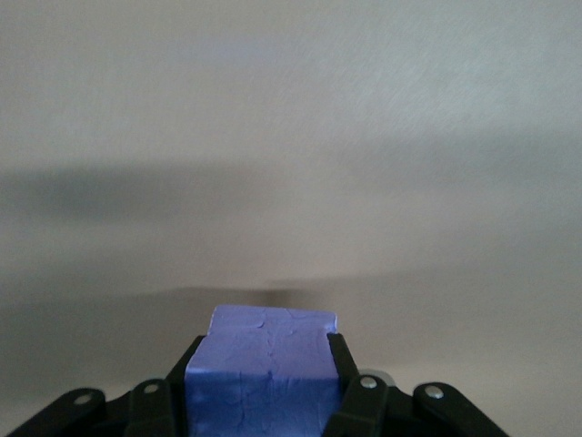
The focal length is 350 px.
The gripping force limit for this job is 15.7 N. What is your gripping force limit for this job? 15.7 N
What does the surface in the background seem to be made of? It seems to be a smooth, slightly shiny material, possibly painted or laminated, though its exact make-up isn't clear.
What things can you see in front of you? I can see a purple-blue block held between black gripper fingers with screws, above a plain grey surface.
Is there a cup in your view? No, there isn't.
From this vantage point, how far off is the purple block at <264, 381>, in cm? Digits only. 12.4
